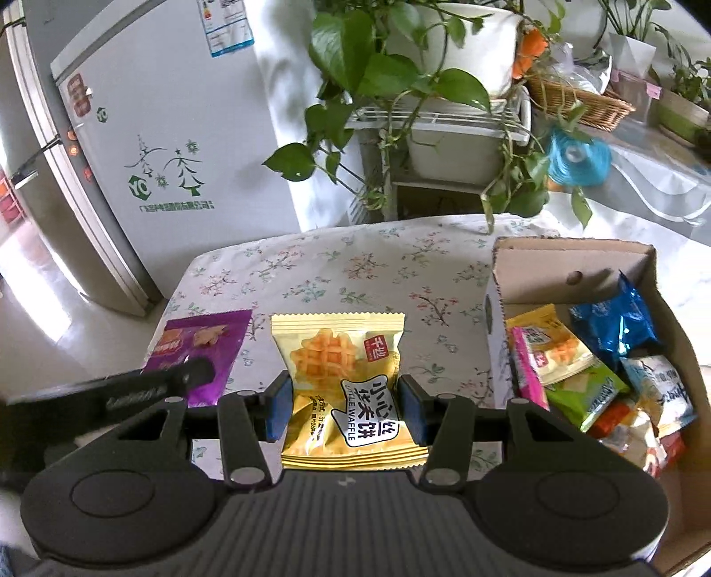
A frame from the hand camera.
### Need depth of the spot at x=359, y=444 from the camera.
4.5 in

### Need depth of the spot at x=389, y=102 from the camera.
12.8 in

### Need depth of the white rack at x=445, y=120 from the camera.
13.2 in

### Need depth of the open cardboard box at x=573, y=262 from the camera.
10.0 in

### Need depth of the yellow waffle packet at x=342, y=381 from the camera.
5.0 in

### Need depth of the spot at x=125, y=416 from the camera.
4.4 in

